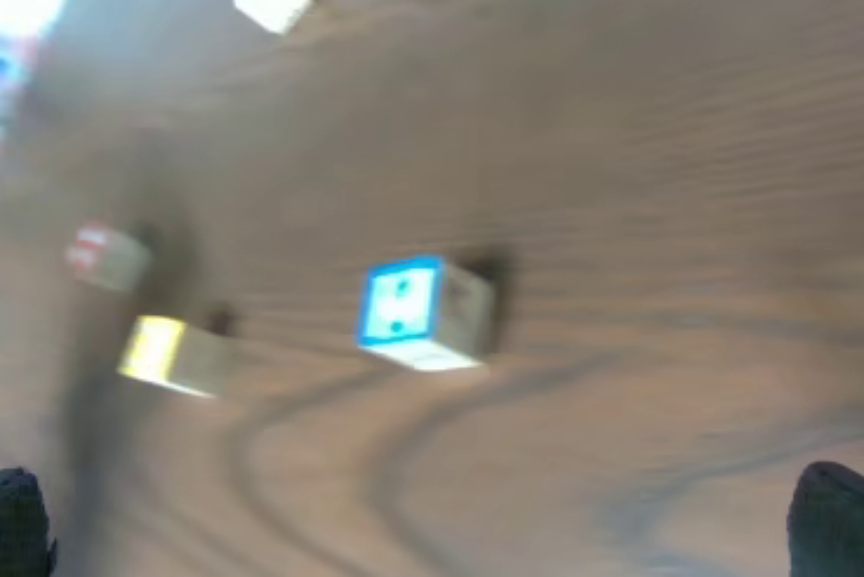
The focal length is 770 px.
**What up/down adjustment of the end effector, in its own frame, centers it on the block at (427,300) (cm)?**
down 5 centimetres

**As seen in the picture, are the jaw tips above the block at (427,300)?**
no

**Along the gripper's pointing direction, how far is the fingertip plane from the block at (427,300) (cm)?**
about 15 centimetres

